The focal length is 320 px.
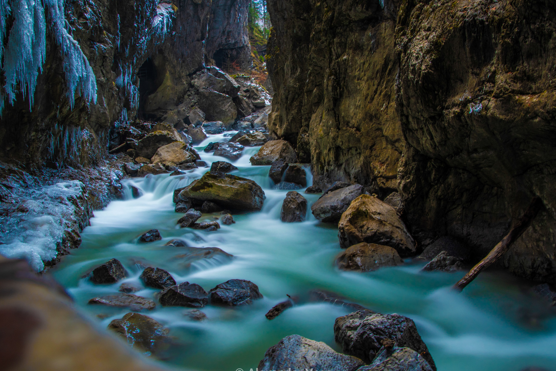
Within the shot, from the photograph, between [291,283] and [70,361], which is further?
[291,283]

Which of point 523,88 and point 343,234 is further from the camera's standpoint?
point 343,234

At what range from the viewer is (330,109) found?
8.10 meters

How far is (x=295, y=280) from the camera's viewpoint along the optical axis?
4483 millimetres

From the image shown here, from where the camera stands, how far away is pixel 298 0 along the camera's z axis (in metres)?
9.62

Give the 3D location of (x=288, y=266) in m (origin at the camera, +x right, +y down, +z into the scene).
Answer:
(0.17, 1.30, 5.06)

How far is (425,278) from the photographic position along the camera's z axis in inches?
163

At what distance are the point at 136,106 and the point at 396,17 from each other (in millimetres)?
13051

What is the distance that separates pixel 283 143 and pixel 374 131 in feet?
19.2

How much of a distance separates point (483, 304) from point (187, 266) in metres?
3.81

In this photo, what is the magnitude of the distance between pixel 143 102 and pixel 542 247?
2222 cm

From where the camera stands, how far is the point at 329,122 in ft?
27.0

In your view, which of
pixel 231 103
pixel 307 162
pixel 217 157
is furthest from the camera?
pixel 231 103

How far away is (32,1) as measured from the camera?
17.0 feet

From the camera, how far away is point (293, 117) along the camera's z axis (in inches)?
452

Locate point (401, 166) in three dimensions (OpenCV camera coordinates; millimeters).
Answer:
(2029, -312, 5163)

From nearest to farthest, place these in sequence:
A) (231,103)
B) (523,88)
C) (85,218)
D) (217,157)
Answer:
(523,88) → (85,218) → (217,157) → (231,103)

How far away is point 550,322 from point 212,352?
325 cm

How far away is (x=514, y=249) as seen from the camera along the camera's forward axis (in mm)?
3744

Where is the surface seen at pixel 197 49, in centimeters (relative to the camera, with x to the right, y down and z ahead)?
(-572, -974, 2278)

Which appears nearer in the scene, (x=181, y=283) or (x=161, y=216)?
(x=181, y=283)

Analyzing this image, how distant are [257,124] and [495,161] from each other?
19538 mm

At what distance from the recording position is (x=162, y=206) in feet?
29.6
